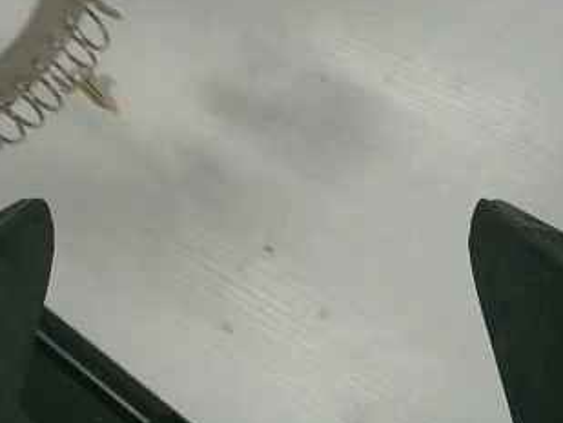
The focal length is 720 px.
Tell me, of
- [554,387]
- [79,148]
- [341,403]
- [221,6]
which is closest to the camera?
[554,387]

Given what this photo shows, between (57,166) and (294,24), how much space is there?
0.602 feet

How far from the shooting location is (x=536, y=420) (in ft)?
0.389

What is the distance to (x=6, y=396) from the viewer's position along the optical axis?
0.419 ft

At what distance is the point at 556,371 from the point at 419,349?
0.273m

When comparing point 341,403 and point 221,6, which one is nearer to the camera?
point 341,403

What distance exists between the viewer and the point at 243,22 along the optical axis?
42.8 centimetres

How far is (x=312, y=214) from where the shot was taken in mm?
403

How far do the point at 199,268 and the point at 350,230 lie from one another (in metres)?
0.094

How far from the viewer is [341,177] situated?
398mm

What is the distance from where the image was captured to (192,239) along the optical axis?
0.431 m

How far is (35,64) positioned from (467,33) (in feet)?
0.790

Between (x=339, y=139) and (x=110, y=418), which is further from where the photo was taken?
(x=110, y=418)

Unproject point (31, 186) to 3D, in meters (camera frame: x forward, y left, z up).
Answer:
(0.478, 0.167, 0.017)

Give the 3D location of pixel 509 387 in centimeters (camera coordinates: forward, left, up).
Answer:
(13.1, -4.0, -3.1)

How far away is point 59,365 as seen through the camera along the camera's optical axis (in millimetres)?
460

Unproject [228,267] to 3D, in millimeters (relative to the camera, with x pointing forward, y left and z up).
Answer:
(420, 30, -31)

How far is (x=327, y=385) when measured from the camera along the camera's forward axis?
0.394 metres

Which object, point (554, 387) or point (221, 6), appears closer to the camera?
point (554, 387)

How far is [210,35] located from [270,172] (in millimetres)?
96

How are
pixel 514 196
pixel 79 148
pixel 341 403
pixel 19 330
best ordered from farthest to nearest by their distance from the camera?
1. pixel 79 148
2. pixel 341 403
3. pixel 514 196
4. pixel 19 330

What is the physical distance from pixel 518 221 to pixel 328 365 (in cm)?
28.0

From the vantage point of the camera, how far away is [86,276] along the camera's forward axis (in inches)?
17.98
